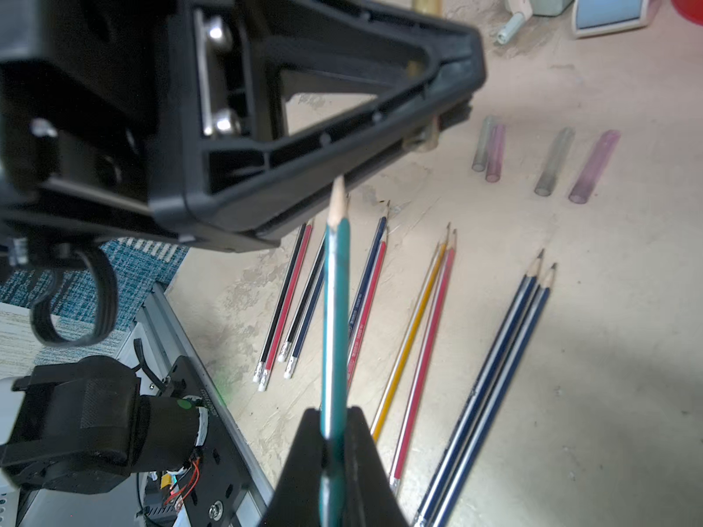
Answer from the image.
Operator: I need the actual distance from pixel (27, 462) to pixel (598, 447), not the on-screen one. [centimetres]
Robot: Roughly 33.7 cm.
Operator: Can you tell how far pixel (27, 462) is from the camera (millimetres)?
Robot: 181 mm, roughly.
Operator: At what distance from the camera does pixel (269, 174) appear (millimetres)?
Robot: Pixel (269, 174) sits about 73 mm away.
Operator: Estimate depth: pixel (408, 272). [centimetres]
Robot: That's 24.9 cm.
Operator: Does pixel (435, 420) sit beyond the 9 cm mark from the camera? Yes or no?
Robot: yes
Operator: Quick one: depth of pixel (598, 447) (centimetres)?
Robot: 15.6 cm, roughly.
